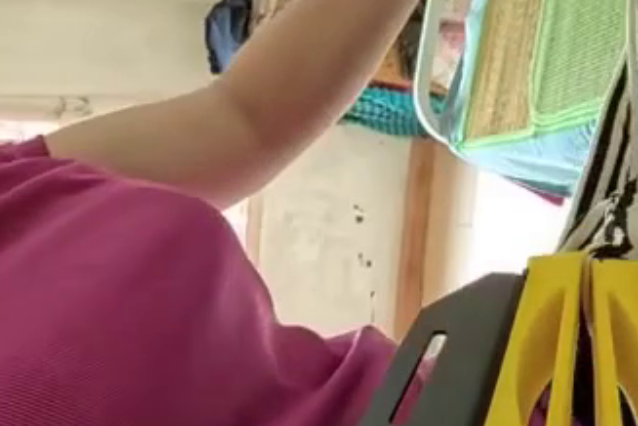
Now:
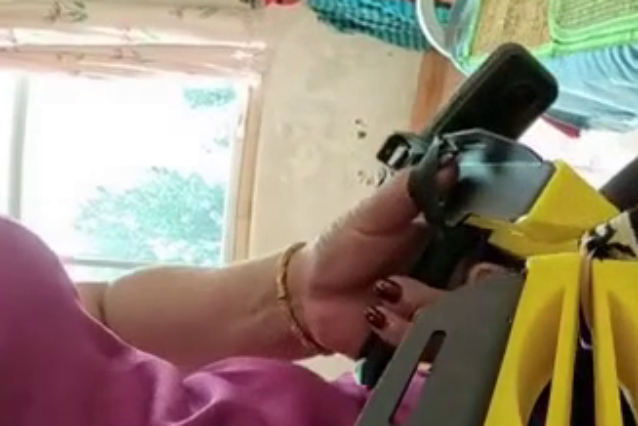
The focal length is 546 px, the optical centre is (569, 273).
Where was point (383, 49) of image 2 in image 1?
[375, 139]
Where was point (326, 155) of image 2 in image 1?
[326, 240]
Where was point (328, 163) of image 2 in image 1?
[328, 247]
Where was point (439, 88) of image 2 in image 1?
[430, 174]
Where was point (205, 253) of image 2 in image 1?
hidden
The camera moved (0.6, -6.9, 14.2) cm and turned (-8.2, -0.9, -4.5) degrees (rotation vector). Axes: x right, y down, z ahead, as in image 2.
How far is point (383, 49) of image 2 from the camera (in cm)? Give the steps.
In image 1: (375, 139)
Lens distortion: too large to triangulate
Depth ~ 271.4 cm
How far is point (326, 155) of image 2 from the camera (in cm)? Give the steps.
In image 1: (326, 240)
Lens distortion: too large to triangulate
Depth ~ 273.1 cm
